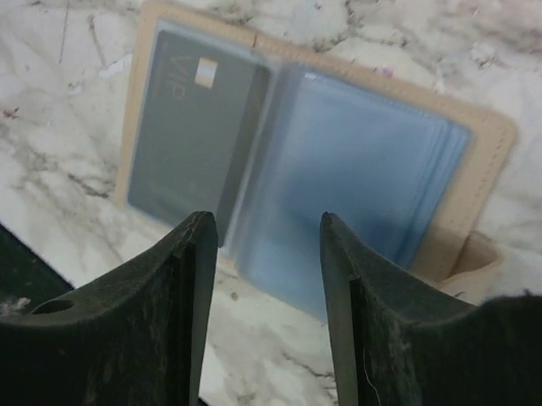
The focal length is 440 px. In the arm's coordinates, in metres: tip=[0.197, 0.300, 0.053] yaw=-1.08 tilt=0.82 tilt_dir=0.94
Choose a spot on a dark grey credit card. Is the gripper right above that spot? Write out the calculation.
Dark grey credit card: pixel (205, 93)
Where the gripper would land: (300, 203)
Gap right in the image ≈ -0.046 m
Gap up in the image ≈ 0.044 m
Image right, in the arm's axes = (cos(yaw), sin(yaw)) = (cos(-1.08), sin(-1.08)) = (0.471, -0.882)
Image up, in the arm's axes = (-sin(yaw), cos(yaw)) = (0.882, 0.471)
Move = gap right · image right + gap up · image up = -0.046 · (0.471, -0.882) + 0.044 · (0.882, 0.471) = (0.017, 0.061) m
Goal = tip + move = (0.197, 0.300) + (0.017, 0.061) = (0.214, 0.361) m
Distance to move = √(0.017² + 0.061²) = 0.063 m
Lined up (within 0.02 m)? 0.063 ≥ 0.02, so no
